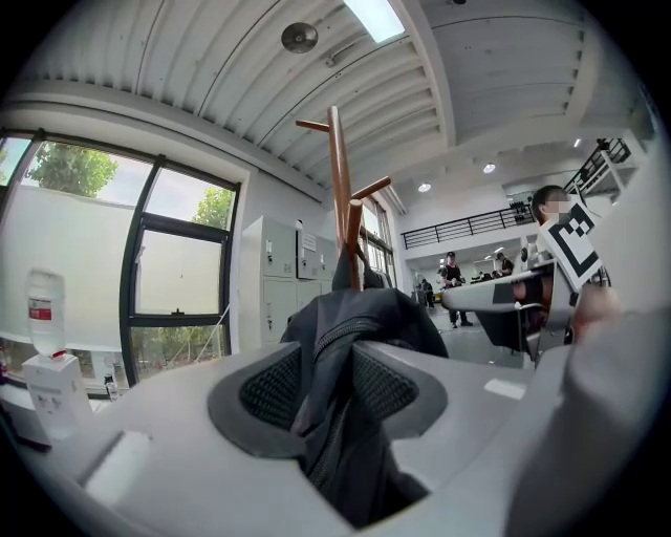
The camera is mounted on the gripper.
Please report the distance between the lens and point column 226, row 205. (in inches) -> 61.7 inches
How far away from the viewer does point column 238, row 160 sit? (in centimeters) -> 137.9 centimeters
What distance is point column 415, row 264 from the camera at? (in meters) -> 6.979 meters
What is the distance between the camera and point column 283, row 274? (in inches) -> 45.7 inches
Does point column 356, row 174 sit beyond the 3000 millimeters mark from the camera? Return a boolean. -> false
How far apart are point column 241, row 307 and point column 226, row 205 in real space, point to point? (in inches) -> 48.4 inches
